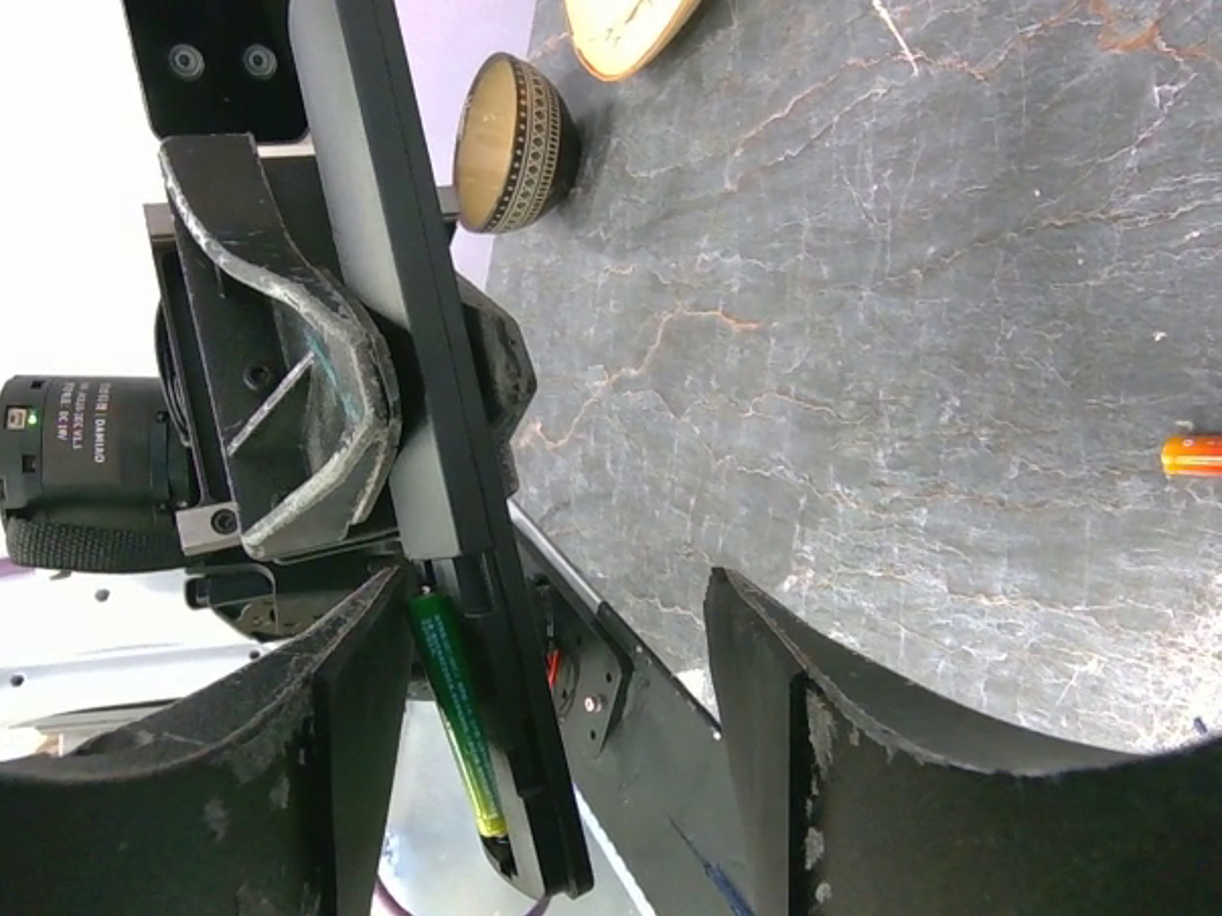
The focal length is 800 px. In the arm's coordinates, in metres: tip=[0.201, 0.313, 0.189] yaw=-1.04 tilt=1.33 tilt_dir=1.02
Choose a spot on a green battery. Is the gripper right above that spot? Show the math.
Green battery: at (440, 639)
Where the gripper would land: (1091, 586)
Gap right in the image ≈ 0.006 m (as if seen from straight overhead; perspective puts the point's pixel left of the landing spot)
Gap up in the image ≈ -0.009 m
Image right, in the arm's axes = (cos(yaw), sin(yaw)) = (cos(-1.04), sin(-1.04)) = (0.506, -0.862)
Image up, in the arm's axes = (-sin(yaw), cos(yaw)) = (0.862, 0.506)
Move = gap right × image right + gap up × image up = 0.006 × (0.506, -0.862) + (-0.009) × (0.862, 0.506) = (-0.005, -0.010) m
Target = tip + move = (0.201, 0.313) + (-0.005, -0.010) = (0.196, 0.303) m
Length of the move = √((-0.005)² + (-0.010)²) = 0.011 m
Lined up (within 0.02 m)? 0.011 < 0.02, so yes
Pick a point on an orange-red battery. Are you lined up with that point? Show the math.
Orange-red battery: at (1188, 454)
Where the gripper would land: (1091, 586)
Gap right in the image ≈ 0.033 m
Gap up in the image ≈ 0.033 m
Image right, in the arm's axes = (cos(yaw), sin(yaw)) = (cos(-1.04), sin(-1.04)) = (0.506, -0.862)
Image up, in the arm's axes = (-sin(yaw), cos(yaw)) = (0.862, 0.506)
Move = gap right × image right + gap up × image up = 0.033 × (0.506, -0.862) + 0.033 × (0.862, 0.506) = (0.045, -0.012) m
Target = tip + move = (0.201, 0.313) + (0.045, -0.012) = (0.246, 0.301) m
Length of the move = √(0.045² + (-0.012)²) = 0.047 m
Lined up (within 0.02 m)? 0.047 ≥ 0.02, so no
